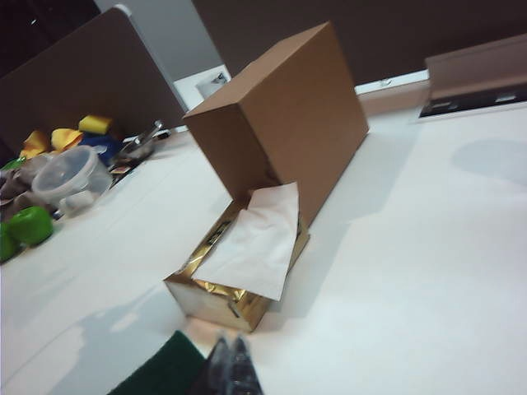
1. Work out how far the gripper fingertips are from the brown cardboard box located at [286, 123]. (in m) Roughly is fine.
0.34
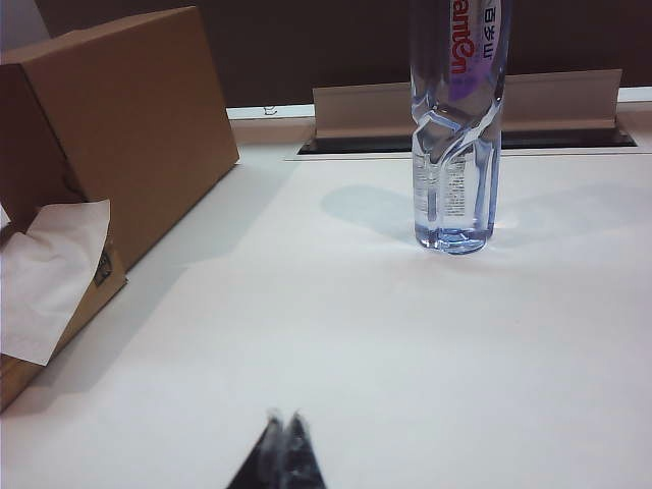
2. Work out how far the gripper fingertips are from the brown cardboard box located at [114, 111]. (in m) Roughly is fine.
0.35
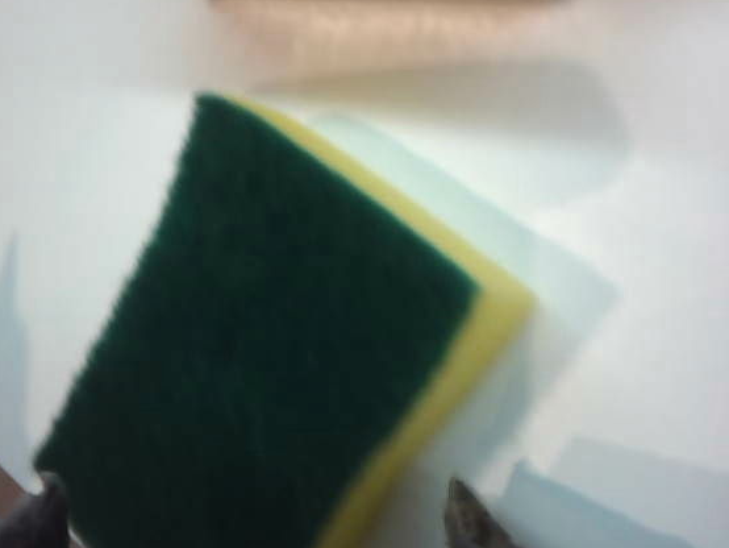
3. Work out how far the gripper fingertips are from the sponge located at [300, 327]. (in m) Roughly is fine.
0.03
